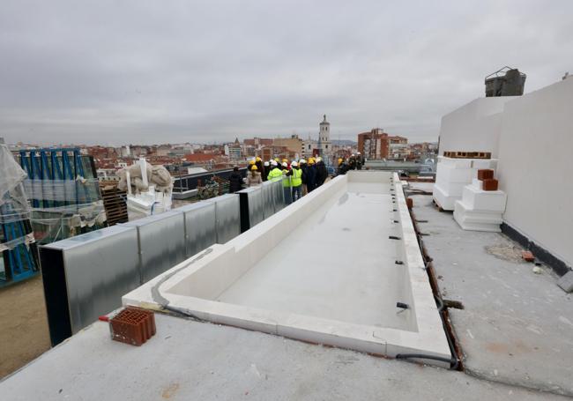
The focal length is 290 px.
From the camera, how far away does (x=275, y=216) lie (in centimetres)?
612

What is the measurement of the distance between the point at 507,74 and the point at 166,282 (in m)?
13.0

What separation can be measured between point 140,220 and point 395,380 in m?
3.40

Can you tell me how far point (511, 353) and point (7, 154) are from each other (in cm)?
929

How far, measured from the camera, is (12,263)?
683 cm

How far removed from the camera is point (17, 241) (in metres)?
6.89

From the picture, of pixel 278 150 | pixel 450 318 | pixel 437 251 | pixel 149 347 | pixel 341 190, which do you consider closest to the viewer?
pixel 149 347

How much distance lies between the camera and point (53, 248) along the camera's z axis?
266 cm

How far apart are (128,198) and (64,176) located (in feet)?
8.11

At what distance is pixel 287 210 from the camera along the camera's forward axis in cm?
664

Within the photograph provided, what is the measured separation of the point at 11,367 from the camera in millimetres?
4215

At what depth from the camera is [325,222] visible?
7.54m

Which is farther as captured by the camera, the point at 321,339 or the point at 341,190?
the point at 341,190

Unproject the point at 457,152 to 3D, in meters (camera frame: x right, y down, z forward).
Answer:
(3.95, -1.10, 6.76)

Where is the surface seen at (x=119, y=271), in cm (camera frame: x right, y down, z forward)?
(-188, 80, 329)

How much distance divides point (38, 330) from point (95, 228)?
12.8 feet

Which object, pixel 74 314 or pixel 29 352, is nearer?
pixel 74 314

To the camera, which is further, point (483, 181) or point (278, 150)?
point (278, 150)

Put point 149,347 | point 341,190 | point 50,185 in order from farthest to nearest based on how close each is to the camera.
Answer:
1. point 341,190
2. point 50,185
3. point 149,347

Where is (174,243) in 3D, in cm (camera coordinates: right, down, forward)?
(-163, 63, 428)

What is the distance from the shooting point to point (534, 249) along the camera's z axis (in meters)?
4.09

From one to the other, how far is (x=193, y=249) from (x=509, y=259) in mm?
4637

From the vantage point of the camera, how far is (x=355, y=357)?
1.91 meters
